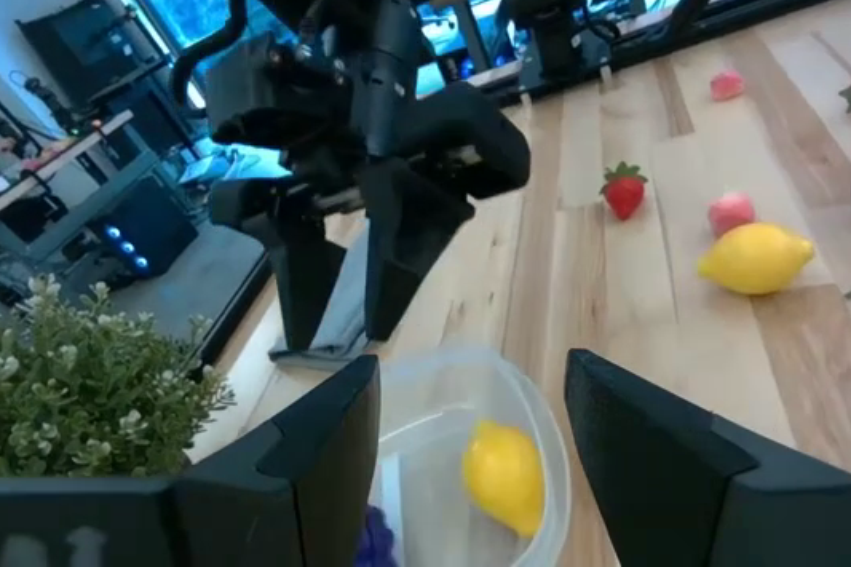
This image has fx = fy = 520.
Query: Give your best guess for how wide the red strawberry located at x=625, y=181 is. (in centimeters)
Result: about 3.5 cm
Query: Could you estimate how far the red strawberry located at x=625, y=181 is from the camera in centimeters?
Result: about 43.4 cm
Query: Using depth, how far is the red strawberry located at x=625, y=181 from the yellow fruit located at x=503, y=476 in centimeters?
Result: about 28.3 cm
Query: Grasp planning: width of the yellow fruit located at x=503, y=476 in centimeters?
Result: about 4.2 cm
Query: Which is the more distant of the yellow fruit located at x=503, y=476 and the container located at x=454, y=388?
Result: the container
